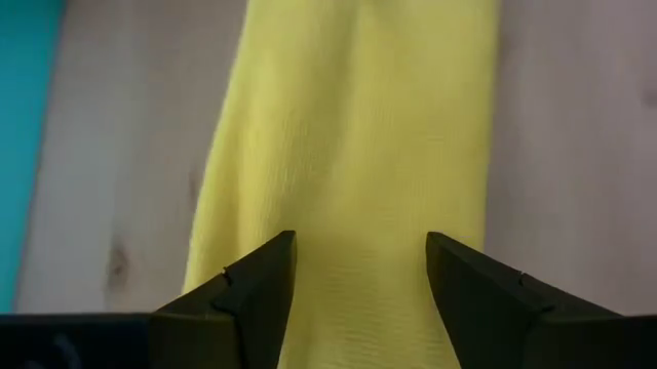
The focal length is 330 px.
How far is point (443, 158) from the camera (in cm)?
12.6
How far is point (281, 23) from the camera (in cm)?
12.6
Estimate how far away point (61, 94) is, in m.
0.137
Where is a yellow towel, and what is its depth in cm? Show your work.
Location: (347, 160)
Endpoints: (205, 172), (483, 190)
Size in pixels = √((483 - 205)² + (190 - 172)²) = 279 px
Actual size ≈ 10.3 cm
Depth = focal length · actual size / size in pixels = 330 · 10.3 / 279 = 12.2 cm
